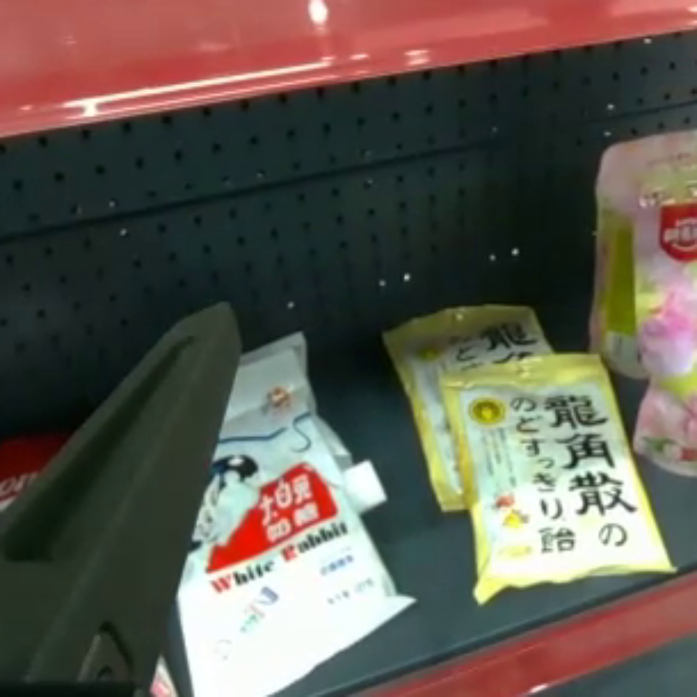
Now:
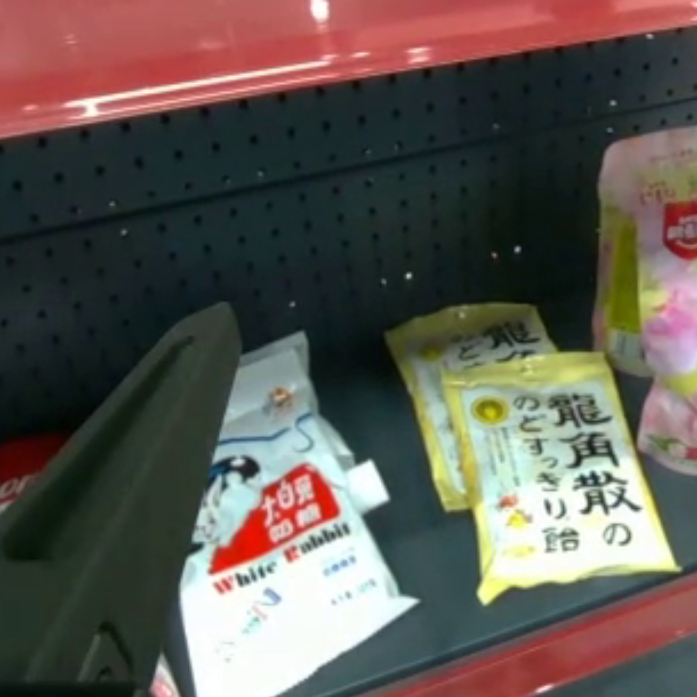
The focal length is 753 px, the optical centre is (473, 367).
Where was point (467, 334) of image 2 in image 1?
[464, 336]
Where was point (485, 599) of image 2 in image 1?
[481, 599]
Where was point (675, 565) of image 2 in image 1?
[671, 565]
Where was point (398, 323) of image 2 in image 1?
[396, 324]
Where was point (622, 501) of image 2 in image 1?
[618, 502]
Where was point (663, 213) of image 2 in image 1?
[660, 216]
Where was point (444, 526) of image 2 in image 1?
[441, 526]
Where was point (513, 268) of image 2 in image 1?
[510, 270]
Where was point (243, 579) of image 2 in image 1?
[241, 577]
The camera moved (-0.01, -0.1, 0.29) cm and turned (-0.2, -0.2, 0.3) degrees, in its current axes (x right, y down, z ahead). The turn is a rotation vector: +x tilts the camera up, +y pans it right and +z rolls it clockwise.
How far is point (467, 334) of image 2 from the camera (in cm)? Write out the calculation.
Match in image 1: (464, 336)
Lens distortion: small
Corrected for the turn = (464, 336) rotated by (0.2, 0.2, -0.3) degrees = (466, 333)
Shift in x = 466 - 467 = -1 px, too small to triangulate
Depth by eye: about 63.0 cm
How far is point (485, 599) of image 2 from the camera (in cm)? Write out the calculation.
Match in image 1: (481, 599)
Lens distortion: small
Corrected for the turn = (481, 599) rotated by (0.2, 0.2, -0.3) degrees = (485, 596)
Shift in y = 596 - 599 = -3 px, too small to triangulate
Depth by eye: about 48.0 cm
